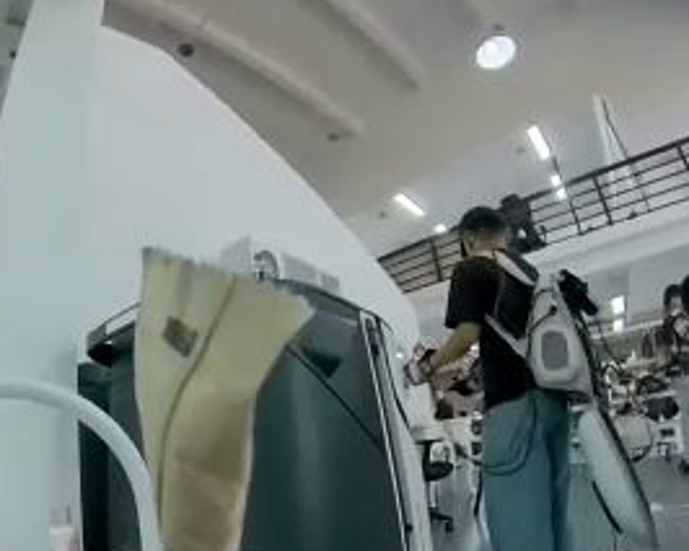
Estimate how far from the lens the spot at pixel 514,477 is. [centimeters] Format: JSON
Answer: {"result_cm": 112.5}
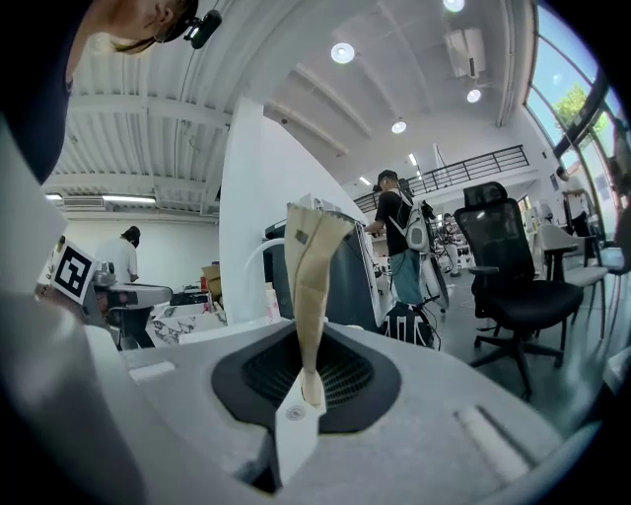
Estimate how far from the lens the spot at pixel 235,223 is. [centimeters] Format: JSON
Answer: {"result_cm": 84.3}
